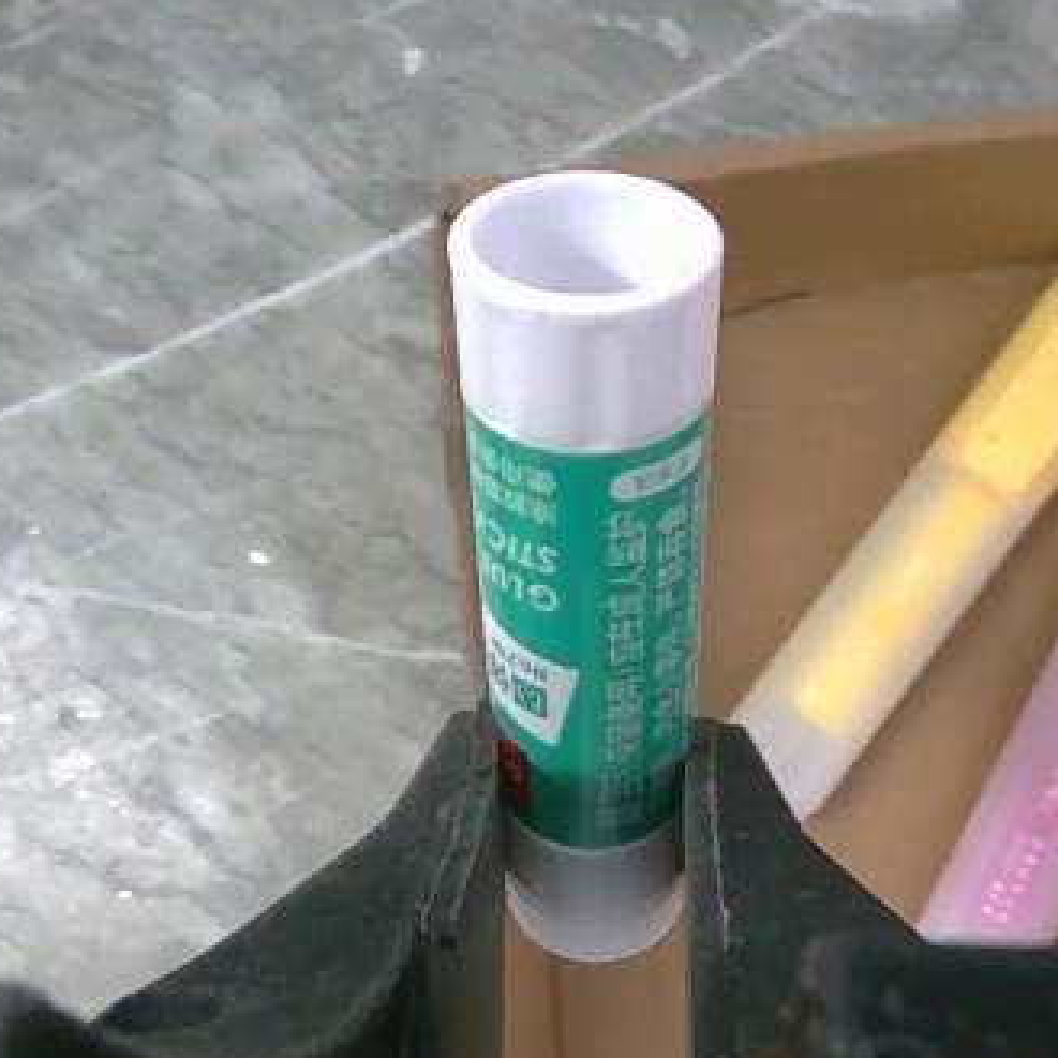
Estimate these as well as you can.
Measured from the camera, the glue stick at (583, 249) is 10.2 cm away.
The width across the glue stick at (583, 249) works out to 1.8 cm.
